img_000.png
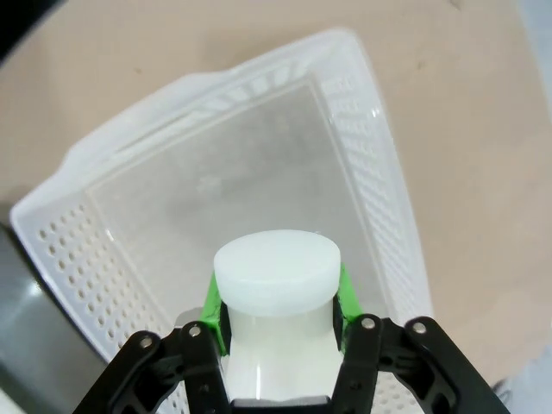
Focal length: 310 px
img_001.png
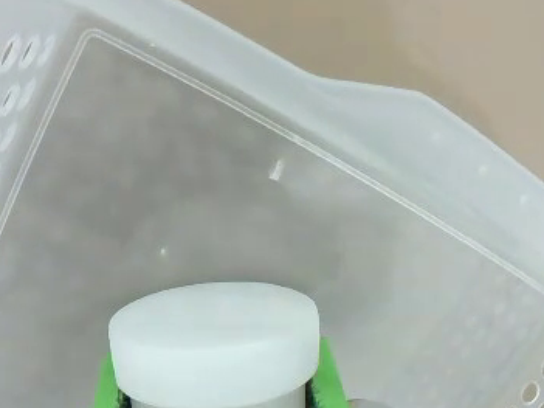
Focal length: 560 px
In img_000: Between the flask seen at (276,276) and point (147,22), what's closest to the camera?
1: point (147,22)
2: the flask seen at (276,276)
2: the flask seen at (276,276)
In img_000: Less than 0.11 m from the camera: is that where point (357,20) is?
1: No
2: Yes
1: No
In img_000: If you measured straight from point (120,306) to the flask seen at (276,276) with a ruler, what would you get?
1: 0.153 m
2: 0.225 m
1: 0.153 m
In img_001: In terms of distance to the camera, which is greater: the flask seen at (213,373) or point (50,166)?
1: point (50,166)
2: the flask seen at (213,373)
1: point (50,166)
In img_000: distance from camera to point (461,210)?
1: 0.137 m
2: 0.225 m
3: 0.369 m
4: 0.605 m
2: 0.225 m
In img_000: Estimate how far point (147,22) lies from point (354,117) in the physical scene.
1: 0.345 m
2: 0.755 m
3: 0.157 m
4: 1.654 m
3: 0.157 m
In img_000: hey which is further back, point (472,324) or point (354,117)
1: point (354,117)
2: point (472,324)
2: point (472,324)
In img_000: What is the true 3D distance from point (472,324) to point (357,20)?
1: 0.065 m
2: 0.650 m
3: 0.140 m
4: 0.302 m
4: 0.302 m
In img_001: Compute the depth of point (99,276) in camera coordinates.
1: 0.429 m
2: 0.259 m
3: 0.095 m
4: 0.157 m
4: 0.157 m
